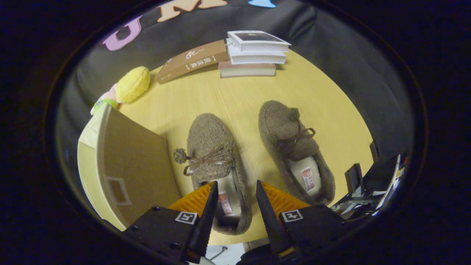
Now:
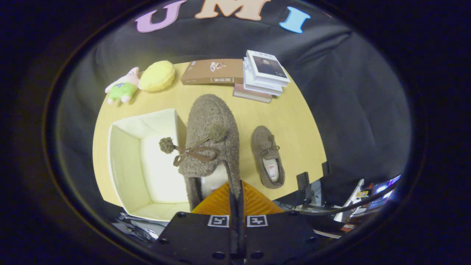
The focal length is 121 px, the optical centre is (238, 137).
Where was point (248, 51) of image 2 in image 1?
[228, 32]
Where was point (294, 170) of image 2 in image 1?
[340, 165]
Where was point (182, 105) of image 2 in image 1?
[159, 105]
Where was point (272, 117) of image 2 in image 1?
[285, 92]
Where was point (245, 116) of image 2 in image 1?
[244, 97]
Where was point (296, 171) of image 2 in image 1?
[343, 167]
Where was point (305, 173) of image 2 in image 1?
[356, 166]
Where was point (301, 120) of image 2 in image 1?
[326, 91]
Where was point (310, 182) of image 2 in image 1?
[362, 175]
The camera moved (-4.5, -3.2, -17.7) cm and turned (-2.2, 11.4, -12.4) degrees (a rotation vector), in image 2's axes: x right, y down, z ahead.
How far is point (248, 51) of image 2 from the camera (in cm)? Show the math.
Same point in image 1: (228, 32)
Lens distortion: too large to triangulate
Estimated depth ≈ 48.7 cm
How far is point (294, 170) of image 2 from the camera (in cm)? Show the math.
Same point in image 1: (340, 165)
Lens distortion: too large to triangulate
Estimated depth ≈ 42.3 cm
